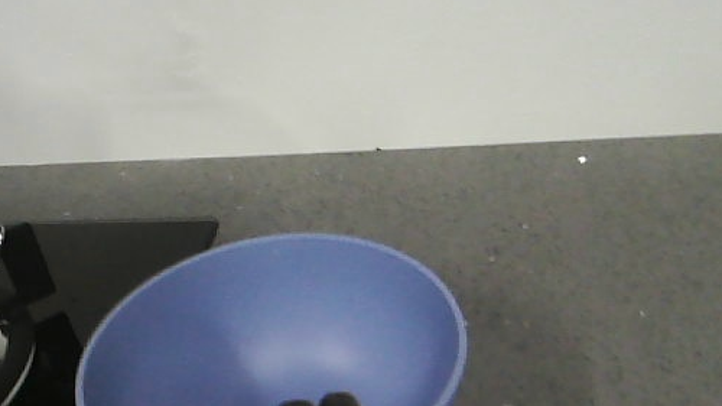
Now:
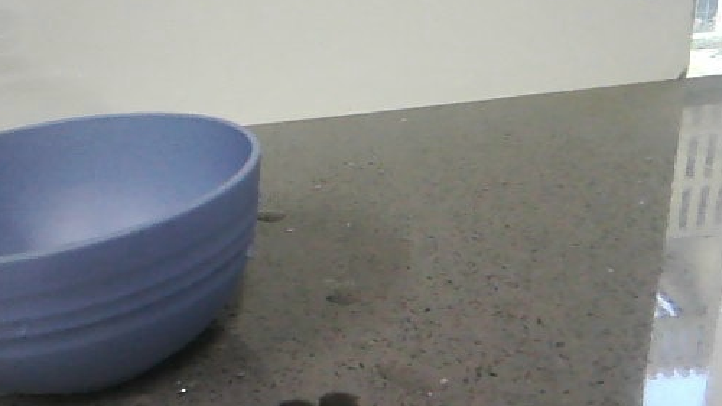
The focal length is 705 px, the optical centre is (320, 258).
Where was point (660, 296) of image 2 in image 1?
out of view
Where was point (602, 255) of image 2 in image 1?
out of view
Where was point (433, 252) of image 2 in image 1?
[618, 381]
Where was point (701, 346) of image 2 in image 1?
out of view
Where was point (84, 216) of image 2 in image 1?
[280, 314]
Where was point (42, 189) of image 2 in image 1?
[245, 292]
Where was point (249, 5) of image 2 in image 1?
[427, 29]
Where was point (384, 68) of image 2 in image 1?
[564, 93]
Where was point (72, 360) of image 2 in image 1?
out of view
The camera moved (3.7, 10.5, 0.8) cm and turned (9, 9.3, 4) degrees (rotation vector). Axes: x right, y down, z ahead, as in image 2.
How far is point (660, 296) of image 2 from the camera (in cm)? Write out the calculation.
Match in image 1: out of view, so can't triangulate
Depth ≈ 27.9 cm
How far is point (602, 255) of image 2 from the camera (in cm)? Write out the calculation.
Match in image 1: out of view, so can't triangulate
Depth ≈ 31.4 cm
